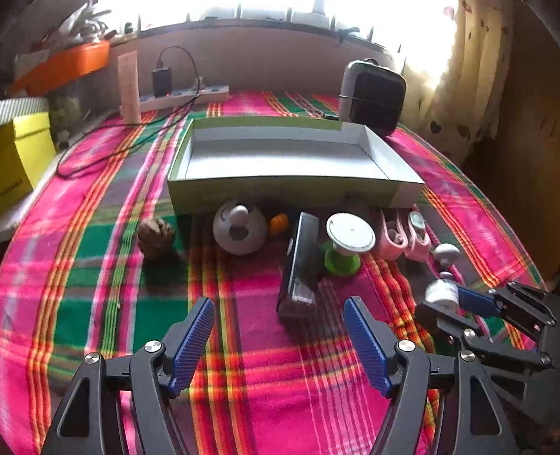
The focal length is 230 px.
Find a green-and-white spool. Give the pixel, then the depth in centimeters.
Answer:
(348, 241), 13.7 centimeters

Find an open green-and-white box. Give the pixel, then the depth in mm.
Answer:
(287,189), 178 mm

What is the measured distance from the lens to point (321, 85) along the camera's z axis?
59.5cm

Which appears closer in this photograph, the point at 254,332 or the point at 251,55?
the point at 254,332

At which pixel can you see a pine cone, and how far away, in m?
[155,233], 0.135 m

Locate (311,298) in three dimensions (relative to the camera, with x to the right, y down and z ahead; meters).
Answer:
(0.017, 0.037, 0.115)

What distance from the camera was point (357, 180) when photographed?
18.3cm

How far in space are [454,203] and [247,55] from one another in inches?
23.65

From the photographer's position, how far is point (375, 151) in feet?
0.92

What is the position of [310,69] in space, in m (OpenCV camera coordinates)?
(0.091, -0.470, 0.556)

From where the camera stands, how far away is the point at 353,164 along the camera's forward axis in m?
0.27

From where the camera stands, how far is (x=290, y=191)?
0.18 meters

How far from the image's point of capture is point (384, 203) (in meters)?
0.21

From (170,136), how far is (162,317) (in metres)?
0.27

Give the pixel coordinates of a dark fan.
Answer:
[372,96]

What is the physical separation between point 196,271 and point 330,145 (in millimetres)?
250

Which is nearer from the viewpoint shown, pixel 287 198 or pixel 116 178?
pixel 287 198

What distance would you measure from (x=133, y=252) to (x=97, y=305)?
5.1 cm

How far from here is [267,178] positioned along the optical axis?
0.551ft

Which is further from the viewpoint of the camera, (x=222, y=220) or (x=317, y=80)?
(x=317, y=80)

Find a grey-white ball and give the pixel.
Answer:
(240, 228)

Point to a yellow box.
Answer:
(12,163)

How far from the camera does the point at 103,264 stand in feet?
0.45
